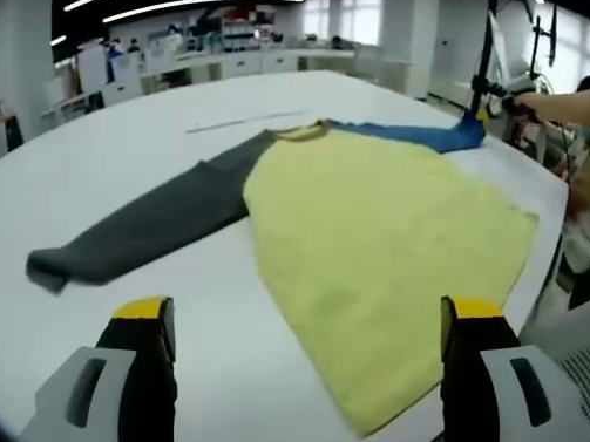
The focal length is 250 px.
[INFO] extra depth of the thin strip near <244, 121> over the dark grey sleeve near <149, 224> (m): 0.243
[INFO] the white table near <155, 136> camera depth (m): 0.444
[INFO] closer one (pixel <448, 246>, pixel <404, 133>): pixel <448, 246>
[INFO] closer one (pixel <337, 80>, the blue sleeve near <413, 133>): blue sleeve near <413, 133>
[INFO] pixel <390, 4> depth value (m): 2.928
